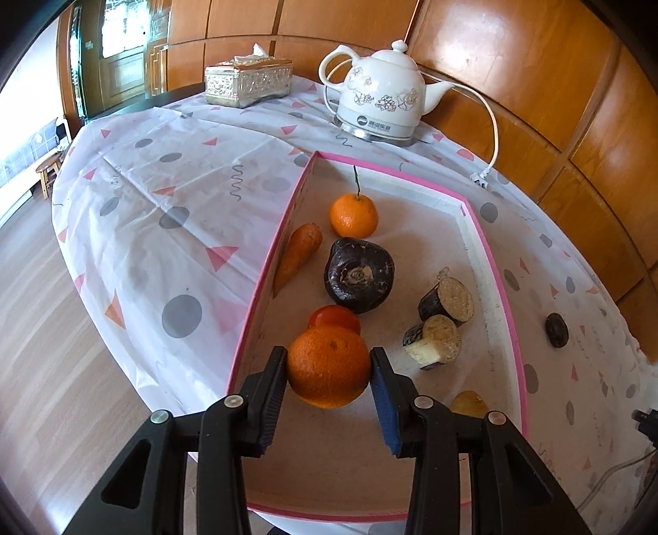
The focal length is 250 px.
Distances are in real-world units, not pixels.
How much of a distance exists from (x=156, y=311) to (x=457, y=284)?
0.716ft

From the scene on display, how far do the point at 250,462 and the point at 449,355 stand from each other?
0.437 ft

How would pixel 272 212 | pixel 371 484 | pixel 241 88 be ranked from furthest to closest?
pixel 241 88
pixel 272 212
pixel 371 484

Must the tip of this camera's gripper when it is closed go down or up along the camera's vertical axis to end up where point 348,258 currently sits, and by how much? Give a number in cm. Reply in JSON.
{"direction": "up", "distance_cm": 5.3}

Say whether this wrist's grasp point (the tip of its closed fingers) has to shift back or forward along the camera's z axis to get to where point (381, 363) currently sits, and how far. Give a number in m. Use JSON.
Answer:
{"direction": "back", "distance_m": 0.029}

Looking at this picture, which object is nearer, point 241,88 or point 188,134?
point 188,134

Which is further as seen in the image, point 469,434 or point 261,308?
point 261,308

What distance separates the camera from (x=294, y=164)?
10.75 inches

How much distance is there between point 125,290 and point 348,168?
249 mm

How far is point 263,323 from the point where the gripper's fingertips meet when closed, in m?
0.048

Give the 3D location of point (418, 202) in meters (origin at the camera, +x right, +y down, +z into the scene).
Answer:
(0.107, -0.099, 0.272)

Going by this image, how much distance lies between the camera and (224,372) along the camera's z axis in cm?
13.7

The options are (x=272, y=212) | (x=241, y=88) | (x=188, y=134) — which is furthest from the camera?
(x=241, y=88)

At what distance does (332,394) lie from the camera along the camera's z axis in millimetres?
97

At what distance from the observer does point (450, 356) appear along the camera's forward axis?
14.2 cm

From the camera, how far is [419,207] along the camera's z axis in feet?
0.874

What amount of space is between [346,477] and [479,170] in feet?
1.731

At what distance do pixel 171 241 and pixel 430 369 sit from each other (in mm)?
220

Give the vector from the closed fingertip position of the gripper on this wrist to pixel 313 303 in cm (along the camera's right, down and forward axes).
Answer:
(-0.9, -2.3, 4.0)

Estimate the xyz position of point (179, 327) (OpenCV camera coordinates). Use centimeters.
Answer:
(-9.7, 2.7, 14.4)

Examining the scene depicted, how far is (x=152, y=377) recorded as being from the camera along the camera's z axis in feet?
0.461

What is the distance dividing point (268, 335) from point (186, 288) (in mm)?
70

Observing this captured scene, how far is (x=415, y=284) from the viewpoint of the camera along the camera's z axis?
0.199 meters

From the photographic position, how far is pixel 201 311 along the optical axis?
153 millimetres

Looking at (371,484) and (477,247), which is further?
(477,247)

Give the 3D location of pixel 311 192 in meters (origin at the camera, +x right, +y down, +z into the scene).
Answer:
(-0.016, -0.094, 0.239)

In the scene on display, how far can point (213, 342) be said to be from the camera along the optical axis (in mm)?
144
